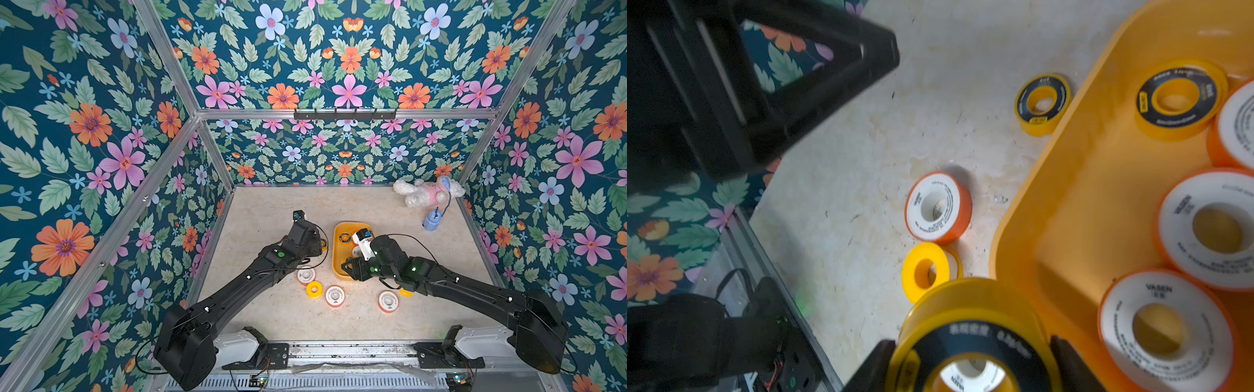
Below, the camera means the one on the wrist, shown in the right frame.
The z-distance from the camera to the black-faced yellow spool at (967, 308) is 7 cm.
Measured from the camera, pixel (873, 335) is 30 cm away.
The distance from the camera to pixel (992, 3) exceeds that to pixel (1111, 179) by 13 cm.
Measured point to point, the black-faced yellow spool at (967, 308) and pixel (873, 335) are 27 cm apart.
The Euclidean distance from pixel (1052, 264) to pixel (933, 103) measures 23 cm.
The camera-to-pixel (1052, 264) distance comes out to 21 cm.
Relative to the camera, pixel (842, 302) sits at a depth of 34 cm.
